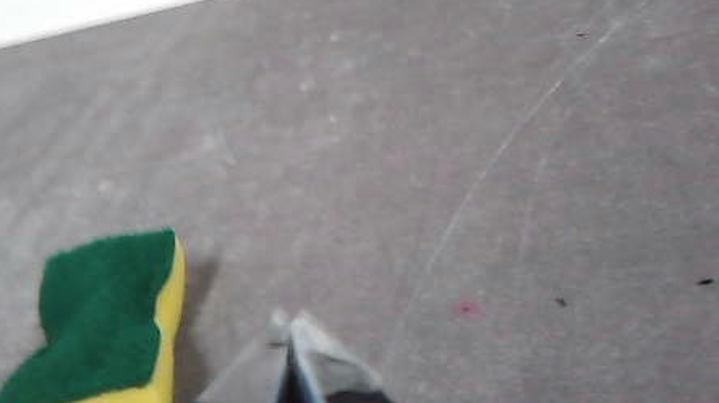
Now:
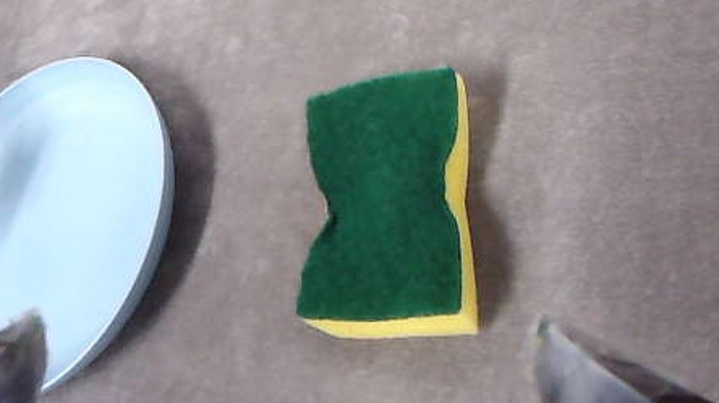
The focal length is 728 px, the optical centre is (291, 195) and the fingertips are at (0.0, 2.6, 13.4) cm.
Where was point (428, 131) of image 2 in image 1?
[146, 268]
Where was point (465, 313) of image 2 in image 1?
[155, 390]
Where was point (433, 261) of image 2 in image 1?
[133, 347]
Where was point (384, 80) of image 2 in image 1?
[116, 236]
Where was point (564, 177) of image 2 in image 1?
[255, 319]
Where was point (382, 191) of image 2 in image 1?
[98, 305]
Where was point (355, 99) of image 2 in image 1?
[89, 250]
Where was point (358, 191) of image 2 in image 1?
[76, 312]
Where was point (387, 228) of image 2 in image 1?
[97, 330]
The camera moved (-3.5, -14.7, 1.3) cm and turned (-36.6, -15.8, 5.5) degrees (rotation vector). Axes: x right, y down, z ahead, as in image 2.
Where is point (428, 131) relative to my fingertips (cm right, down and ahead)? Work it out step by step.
Match in image 1: (146, 268)
Lens distortion: small
Without the rotation = (146, 268) rotated by (36.6, 15.8, -5.5) degrees = (333, -234)
Parallax in y = -234 - 131 = -365 px
Pixels from centre = -234 - 195 = -429 px
Depth = (focal length · move down - pixels from centre · move ahead) / parallax = (728 · (-14.7) - (-429) · 1.3) / (-365) = (-10701.6 - (-557.7)) / (-365) = -10143.9 / (-365) = 27.8 cm
Right of the camera = (x - centre x) · depth / focal length = (428 - 291) · 27.8 / 728 = 5.2 cm
Down from the camera = (y - centre y) · depth / focal length = (131 - 195) · 27.8 / 728 = -2.4 cm
Offset = (right, down, depth) - fingertips = (5.2, -2.4, 27.8) - (0.0, 2.6, 13.4) = (5.2, -5.0, 14.4) cm
Between the fingers? no
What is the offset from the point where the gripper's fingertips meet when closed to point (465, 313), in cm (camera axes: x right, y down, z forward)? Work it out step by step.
Match in image 1: (155, 390)
Lens distortion: small
Without the rotation = (155, 390) rotated by (36.6, 15.8, -5.5) degrees = (359, -93)
Parallax in y = -93 - 313 = -406 px
Pixels from centre = -93 - 195 = -288 px
Depth = (focal length · move down - pixels from centre · move ahead) / parallax = (728 · (-14.7) - (-288) · 1.3) / (-406) = (-10701.6 - (-374.4)) / (-406) = -10327.2 / (-406) = 25.4 cm
Right of the camera = (x - centre x) · depth / focal length = (465 - 291) · 25.4 / 728 = 6.1 cm
Down from the camera = (y - centre y) · depth / focal length = (313 - 195) · 25.4 / 728 = 4.1 cm
Offset = (right, down, depth) - fingertips = (6.1, 4.1, 25.4) - (0.0, 2.6, 13.4) = (6.1, 1.5, 12.0) cm
Between the fingers? no
